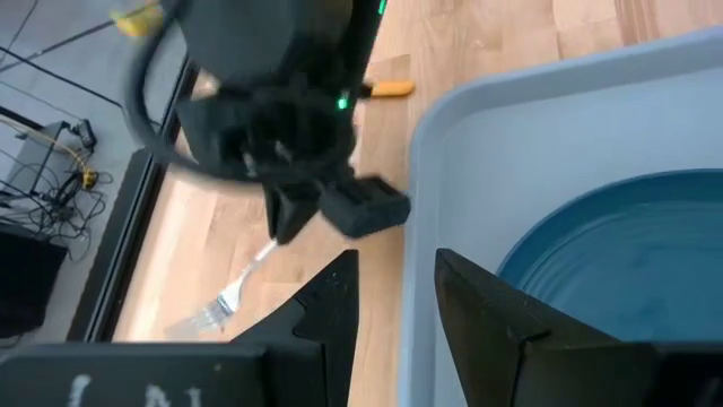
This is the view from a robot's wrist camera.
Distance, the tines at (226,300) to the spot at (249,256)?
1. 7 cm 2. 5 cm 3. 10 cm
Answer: 2.
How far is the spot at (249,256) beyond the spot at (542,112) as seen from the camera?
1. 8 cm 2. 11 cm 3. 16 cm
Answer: 1.
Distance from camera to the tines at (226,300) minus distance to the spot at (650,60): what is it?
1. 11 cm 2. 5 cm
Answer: 1.
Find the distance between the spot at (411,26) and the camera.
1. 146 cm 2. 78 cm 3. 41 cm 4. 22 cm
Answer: 3.
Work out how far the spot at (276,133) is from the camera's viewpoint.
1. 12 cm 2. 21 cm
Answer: 2.
